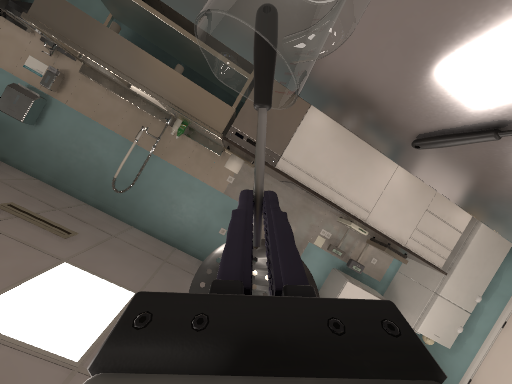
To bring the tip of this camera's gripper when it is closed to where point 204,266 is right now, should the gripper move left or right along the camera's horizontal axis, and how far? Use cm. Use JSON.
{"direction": "left", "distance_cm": 4.5}

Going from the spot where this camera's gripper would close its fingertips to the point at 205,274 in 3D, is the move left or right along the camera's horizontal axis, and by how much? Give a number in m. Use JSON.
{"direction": "left", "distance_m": 0.044}

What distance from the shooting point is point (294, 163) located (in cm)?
197.1

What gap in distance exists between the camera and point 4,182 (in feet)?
6.145

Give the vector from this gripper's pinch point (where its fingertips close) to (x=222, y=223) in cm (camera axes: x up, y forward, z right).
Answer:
(-41.9, 236.7, -45.4)

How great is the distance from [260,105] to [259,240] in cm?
12.5

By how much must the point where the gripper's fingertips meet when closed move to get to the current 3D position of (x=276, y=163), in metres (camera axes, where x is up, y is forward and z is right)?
(0.301, 1.778, 0.210)

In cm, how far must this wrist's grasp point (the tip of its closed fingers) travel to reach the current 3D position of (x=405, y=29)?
26.3

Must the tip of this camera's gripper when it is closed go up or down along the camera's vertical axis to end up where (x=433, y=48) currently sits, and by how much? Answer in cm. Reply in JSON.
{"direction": "up", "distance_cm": 17.3}

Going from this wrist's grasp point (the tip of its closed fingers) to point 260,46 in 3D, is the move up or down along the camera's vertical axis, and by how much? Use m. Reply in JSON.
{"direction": "up", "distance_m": 0.151}

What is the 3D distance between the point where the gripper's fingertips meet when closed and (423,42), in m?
0.269

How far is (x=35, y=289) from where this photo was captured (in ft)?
3.744

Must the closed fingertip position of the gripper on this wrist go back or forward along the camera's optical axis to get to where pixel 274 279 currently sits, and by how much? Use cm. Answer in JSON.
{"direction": "back", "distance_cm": 9.0}

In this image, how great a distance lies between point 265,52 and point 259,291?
22.3cm

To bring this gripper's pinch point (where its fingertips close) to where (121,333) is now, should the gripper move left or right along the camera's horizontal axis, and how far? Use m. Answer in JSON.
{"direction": "left", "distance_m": 0.035}

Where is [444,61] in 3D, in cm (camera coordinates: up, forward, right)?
(15.7, 22.6, 22.6)

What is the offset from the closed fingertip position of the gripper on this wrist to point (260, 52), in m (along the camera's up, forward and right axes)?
(0.144, 0.019, 0.003)

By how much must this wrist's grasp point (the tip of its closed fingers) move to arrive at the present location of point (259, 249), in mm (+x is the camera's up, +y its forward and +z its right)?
(-44, -6, 1)

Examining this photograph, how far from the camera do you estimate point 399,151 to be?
44.1 centimetres
